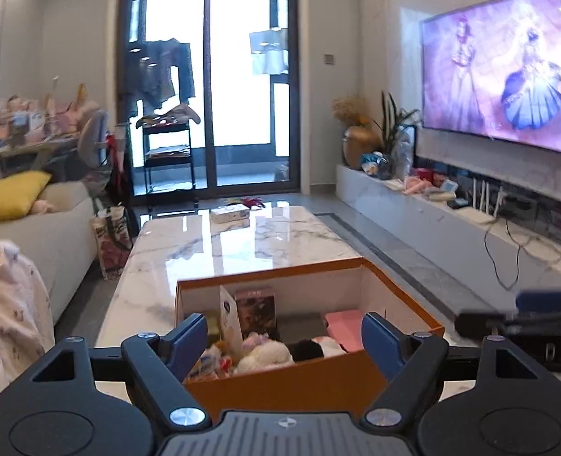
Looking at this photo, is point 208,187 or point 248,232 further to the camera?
point 208,187

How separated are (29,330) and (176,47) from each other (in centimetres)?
278.1

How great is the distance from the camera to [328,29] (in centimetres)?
266.8

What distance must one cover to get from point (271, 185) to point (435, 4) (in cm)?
216.9

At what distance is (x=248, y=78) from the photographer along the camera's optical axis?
2.895 metres

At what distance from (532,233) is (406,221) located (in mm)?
808

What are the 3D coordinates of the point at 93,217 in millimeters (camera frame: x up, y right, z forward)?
(57, -946, 1499)

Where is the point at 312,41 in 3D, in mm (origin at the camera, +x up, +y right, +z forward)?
(1694, 286, 2699)

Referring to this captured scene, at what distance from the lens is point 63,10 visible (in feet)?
6.816

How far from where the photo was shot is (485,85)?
1.244m

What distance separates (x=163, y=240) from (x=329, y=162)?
2.369 metres

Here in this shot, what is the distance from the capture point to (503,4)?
983 mm

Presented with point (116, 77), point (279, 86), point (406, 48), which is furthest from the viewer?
point (279, 86)

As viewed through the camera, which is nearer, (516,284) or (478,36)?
(516,284)

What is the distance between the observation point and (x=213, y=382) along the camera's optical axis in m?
0.277

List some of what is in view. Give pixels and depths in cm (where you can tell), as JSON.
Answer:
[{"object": "dark printed carton", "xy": [256, 310], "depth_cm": 47.4}, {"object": "white leaflet", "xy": [229, 322]}, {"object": "long white marble-patterned tabletop", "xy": [240, 236], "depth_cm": 95.0}, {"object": "low white console", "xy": [442, 209], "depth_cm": 152.7}, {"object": "wall-mounted television", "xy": [514, 75], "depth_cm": 105.8}, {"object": "small white box", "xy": [231, 212], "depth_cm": 108.0}]

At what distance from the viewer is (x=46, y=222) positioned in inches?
45.45

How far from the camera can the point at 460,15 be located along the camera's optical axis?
1.271m
